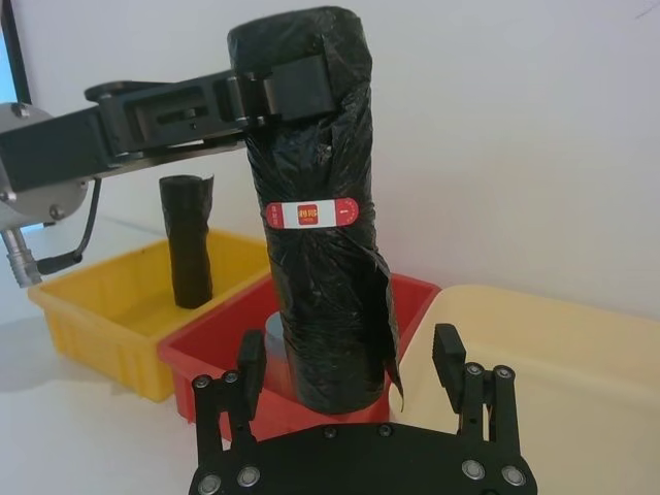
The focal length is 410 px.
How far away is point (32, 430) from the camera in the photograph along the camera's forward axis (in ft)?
1.055

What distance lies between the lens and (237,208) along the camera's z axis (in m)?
0.593

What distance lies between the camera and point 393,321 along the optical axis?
16.5 centimetres

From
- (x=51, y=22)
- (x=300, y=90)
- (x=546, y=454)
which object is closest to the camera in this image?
(x=300, y=90)

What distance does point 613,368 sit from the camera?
36.6 centimetres

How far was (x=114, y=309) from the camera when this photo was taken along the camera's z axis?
0.453 m

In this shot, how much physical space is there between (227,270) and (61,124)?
405 mm

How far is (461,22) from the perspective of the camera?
36.8 cm

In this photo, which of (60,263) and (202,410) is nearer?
(202,410)

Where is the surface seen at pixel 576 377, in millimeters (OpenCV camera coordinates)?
(233, 121, 376)

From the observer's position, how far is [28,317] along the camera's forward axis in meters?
0.450

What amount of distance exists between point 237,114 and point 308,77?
2.5cm

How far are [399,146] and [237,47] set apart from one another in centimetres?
33.3

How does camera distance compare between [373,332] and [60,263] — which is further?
[60,263]

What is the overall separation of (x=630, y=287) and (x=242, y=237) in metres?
0.429

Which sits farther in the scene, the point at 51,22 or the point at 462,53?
the point at 51,22

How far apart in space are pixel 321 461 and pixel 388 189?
392mm

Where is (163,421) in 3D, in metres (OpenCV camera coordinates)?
(-0.132, 0.140, 0.325)

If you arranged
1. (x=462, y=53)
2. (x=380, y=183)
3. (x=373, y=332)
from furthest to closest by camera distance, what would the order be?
1. (x=380, y=183)
2. (x=462, y=53)
3. (x=373, y=332)

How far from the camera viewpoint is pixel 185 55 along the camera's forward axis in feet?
1.784

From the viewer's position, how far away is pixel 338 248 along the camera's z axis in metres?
0.146

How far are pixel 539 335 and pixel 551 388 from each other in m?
0.049

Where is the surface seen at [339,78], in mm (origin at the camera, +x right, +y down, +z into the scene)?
(4, -54, 128)
